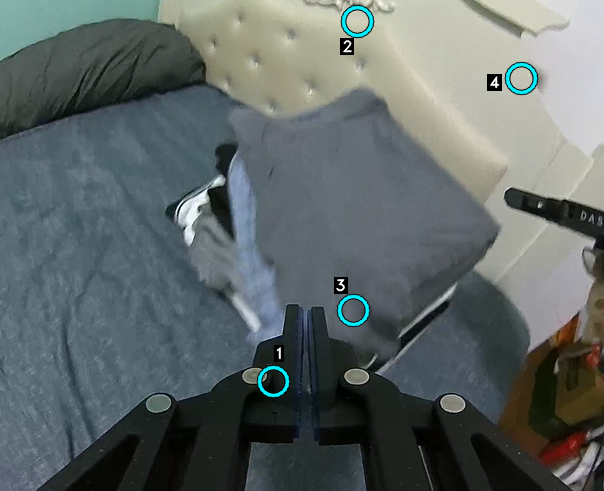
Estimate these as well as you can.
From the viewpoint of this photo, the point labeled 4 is 34.7cm away.
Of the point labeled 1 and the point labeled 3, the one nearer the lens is the point labeled 1.
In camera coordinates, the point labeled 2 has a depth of 47.2cm.
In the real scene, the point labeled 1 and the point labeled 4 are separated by 54.4cm, point to point.
